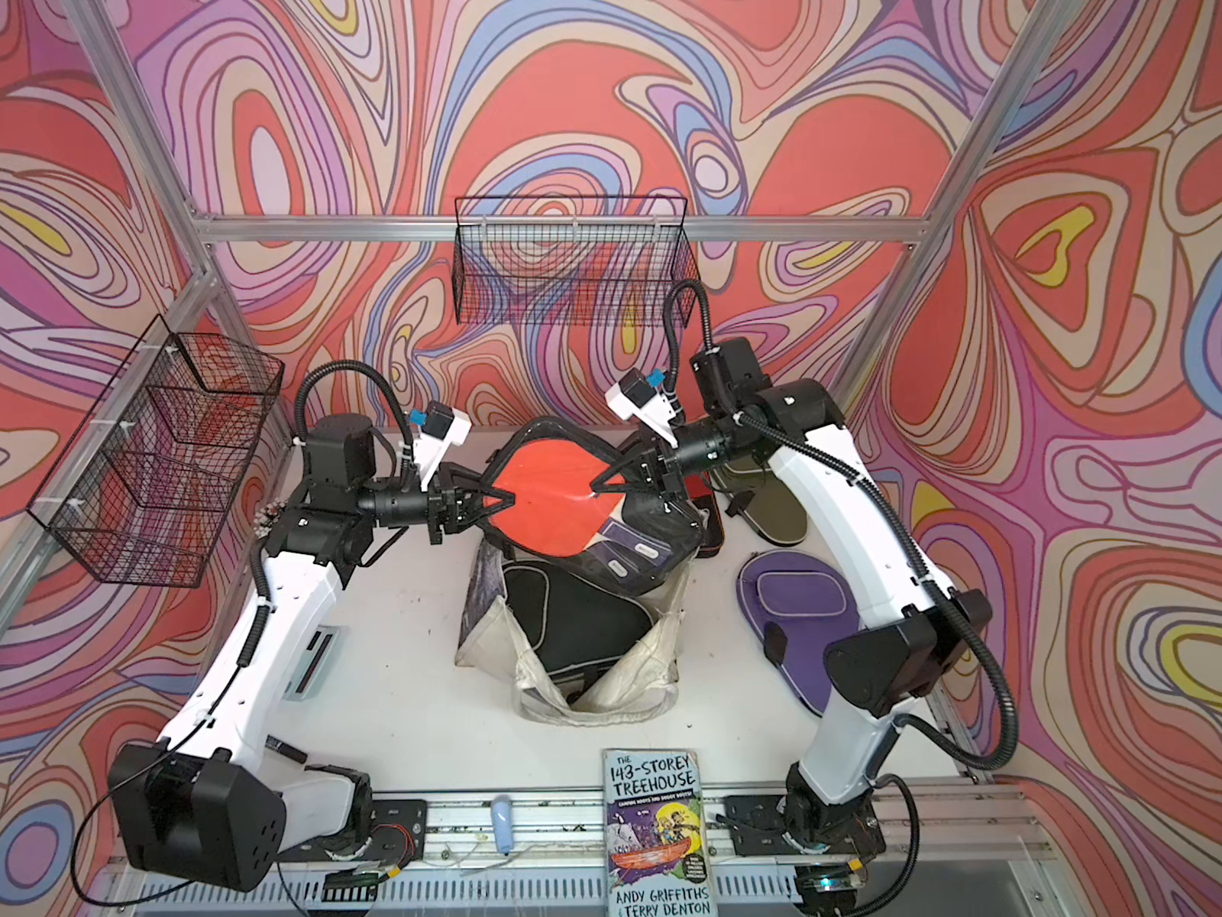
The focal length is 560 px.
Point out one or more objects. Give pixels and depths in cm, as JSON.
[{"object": "treehouse paperback book", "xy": [655, 863], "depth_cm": 70.2}, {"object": "right base connector box", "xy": [824, 889], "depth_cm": 71.5}, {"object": "small blue white device", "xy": [502, 805], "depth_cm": 73.9}, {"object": "green circuit board", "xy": [345, 886], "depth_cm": 72.1}]
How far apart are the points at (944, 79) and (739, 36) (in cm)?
29.8
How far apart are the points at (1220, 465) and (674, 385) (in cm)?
53.1
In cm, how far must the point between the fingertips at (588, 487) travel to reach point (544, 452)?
7.6
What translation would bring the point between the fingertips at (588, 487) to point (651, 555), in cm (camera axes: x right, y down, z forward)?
8.5, 8.8, 4.1
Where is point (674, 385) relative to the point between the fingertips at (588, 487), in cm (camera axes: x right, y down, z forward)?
8.5, -10.9, -7.3
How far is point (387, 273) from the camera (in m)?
0.989
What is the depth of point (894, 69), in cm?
77.4
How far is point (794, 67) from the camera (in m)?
0.768
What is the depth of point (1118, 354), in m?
0.633
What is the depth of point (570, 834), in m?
0.758
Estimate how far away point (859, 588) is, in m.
0.498
